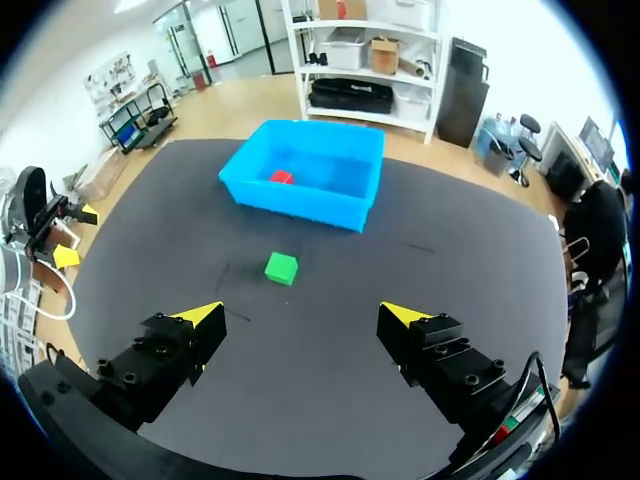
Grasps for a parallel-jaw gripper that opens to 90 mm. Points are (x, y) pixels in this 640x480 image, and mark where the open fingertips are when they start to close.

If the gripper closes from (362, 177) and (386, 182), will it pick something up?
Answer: Yes

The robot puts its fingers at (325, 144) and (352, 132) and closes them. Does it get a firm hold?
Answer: Yes

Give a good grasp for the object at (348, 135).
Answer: [[358, 174], [391, 180]]

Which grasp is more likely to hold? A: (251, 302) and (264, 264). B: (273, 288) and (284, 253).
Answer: B

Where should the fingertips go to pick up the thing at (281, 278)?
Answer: [[262, 262], [307, 277]]

